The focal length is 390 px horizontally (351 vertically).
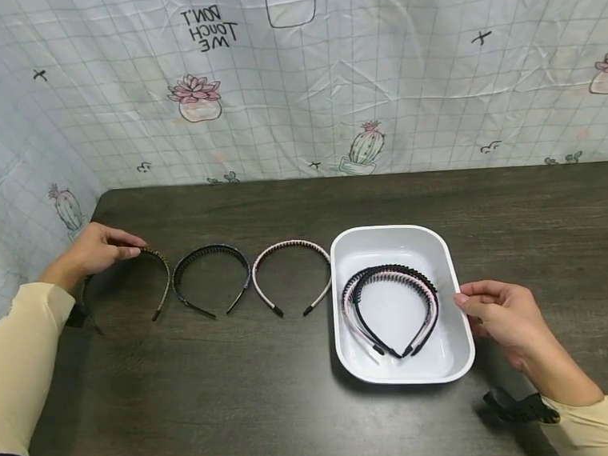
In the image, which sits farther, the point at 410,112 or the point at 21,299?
the point at 410,112

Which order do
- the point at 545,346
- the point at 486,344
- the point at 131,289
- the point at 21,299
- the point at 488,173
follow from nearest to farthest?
1. the point at 545,346
2. the point at 21,299
3. the point at 486,344
4. the point at 131,289
5. the point at 488,173

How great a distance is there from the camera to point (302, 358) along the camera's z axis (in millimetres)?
522

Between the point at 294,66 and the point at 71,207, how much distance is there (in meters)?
0.450

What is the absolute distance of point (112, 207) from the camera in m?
0.723

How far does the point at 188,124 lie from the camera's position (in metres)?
0.633

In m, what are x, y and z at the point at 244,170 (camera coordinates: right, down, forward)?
(-0.111, -0.117, 0.720)

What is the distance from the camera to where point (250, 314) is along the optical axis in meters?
0.565

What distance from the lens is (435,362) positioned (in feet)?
1.617

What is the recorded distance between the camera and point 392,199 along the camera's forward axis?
27.27 inches

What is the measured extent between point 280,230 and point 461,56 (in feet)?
1.257

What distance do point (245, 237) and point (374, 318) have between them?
26.5 centimetres

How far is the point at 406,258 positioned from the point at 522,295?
166mm

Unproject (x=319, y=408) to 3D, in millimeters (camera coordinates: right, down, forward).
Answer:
(19, 255, 481)

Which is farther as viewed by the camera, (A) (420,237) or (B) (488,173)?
(B) (488,173)

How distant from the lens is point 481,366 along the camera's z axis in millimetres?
504

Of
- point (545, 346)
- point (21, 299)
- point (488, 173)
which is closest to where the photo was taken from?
point (545, 346)

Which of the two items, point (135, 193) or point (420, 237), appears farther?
point (135, 193)

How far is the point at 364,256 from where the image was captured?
0.578 meters

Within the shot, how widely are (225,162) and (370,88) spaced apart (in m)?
0.287

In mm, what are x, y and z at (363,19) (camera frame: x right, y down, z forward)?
(75, -294, 507)

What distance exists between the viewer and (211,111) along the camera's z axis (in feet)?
2.017

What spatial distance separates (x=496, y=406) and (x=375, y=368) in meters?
0.139
